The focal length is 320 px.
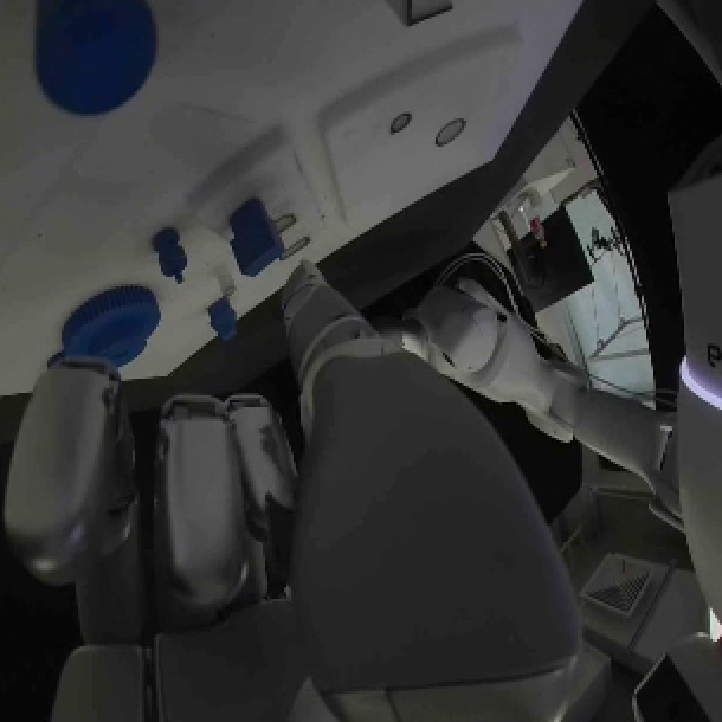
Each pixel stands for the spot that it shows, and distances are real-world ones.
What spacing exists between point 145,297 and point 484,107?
0.756ft

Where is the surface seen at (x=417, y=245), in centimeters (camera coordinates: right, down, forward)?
(8.3, -13.3, 45.1)

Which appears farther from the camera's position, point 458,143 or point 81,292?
point 458,143

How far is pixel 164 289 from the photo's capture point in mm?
174

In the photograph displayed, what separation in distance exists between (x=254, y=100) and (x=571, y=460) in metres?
1.812

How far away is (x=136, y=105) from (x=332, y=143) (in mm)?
92

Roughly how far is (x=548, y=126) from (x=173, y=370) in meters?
0.441

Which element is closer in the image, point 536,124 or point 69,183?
point 69,183

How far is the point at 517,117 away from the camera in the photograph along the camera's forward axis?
9.26 inches

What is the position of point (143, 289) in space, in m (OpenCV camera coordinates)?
(-0.122, -0.036, 0.154)

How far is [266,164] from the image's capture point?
0.428ft

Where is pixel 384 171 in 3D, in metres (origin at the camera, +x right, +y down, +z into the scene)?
(0.017, -0.099, 0.199)

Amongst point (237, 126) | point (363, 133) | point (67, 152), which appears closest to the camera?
point (67, 152)

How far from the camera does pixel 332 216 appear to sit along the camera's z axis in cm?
22.1

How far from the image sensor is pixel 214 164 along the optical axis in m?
0.118

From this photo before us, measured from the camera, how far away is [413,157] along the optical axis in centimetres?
20.0

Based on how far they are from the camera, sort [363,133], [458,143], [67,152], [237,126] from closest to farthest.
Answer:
1. [67,152]
2. [237,126]
3. [363,133]
4. [458,143]

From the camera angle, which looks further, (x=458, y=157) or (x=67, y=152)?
(x=458, y=157)

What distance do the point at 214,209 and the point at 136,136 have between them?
54 millimetres

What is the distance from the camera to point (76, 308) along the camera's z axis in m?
0.124

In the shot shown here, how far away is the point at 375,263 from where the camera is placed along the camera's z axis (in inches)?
16.67

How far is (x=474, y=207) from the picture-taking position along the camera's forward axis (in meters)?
0.426

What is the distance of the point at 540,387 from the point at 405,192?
1.414 ft
